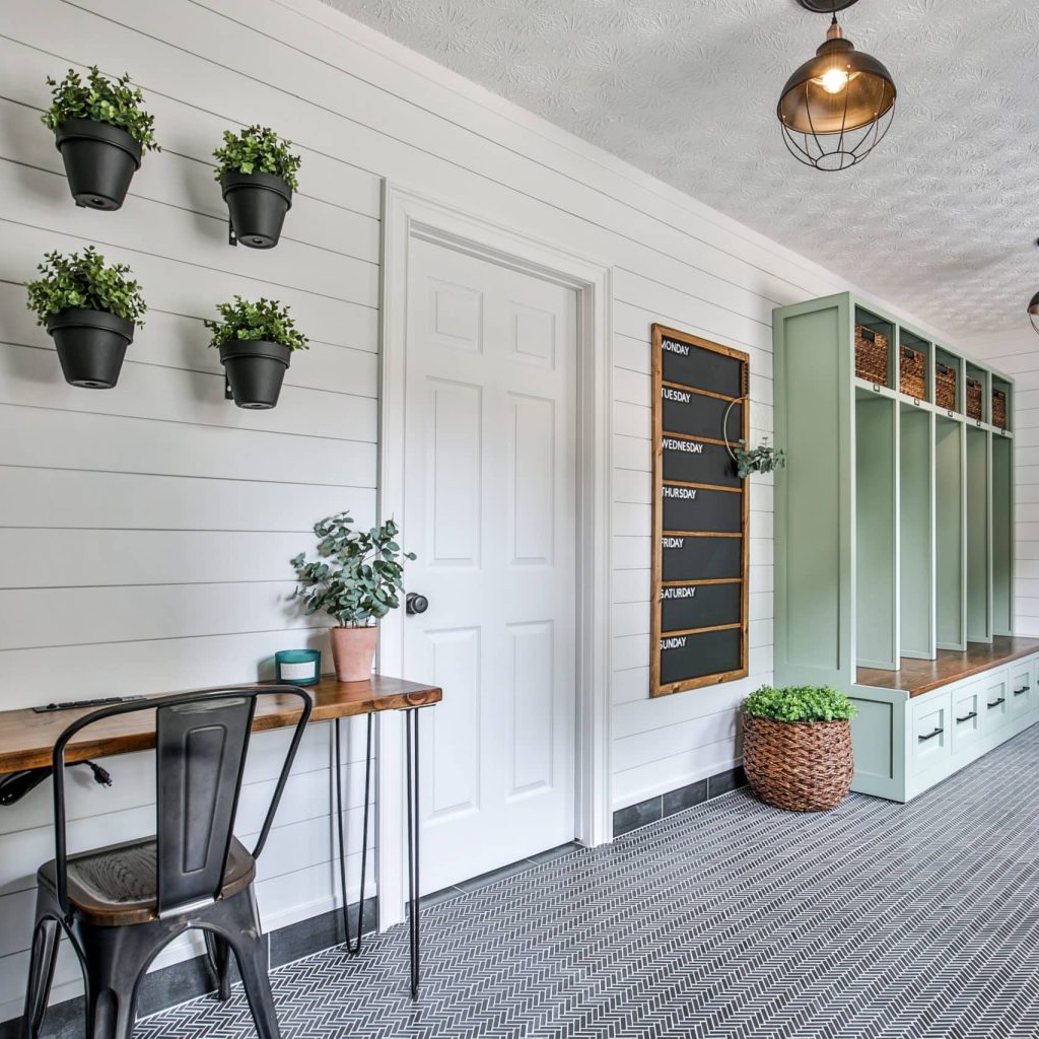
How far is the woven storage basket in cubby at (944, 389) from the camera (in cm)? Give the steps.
Edge pixels: (945, 365), (945, 409)
Actual size ≈ 25.4 cm
Size in pixels = 409 - 365 = 44 px
Focal length ≈ 800 px
Depth = focal length · actual size / size in pixels = 800 · 25.4 / 44 = 461.8 cm
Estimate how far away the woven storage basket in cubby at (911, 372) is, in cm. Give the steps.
Edge pixels: (913, 348), (913, 397)
Actual size ≈ 25.8 cm
Size in pixels = 397 - 348 = 49 px
Depth = focal length · actual size / size in pixels = 800 · 25.8 / 49 = 421.2 cm
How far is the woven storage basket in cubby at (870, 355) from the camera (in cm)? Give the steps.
Edge pixels: (872, 329), (871, 383)
Actual size ≈ 25.9 cm
Size in pixels = √((872 - 871)² + (383 - 329)²) = 54 px
Depth = focal length · actual size / size in pixels = 800 · 25.9 / 54 = 383.7 cm
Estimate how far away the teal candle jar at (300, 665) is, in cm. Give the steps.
Edge pixels: (274, 667), (321, 667)
Actual size ≈ 12.0 cm
Size in pixels = 321 - 274 = 47 px
Depth = focal length · actual size / size in pixels = 800 · 12.0 / 47 = 204.3 cm
